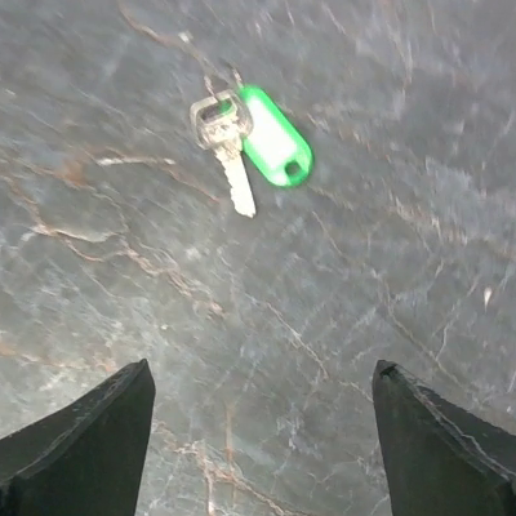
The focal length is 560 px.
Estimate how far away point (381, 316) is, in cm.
22.3
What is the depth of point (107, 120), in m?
0.242
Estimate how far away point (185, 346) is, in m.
0.229
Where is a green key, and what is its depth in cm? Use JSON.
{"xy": [276, 148], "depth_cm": 23.0}
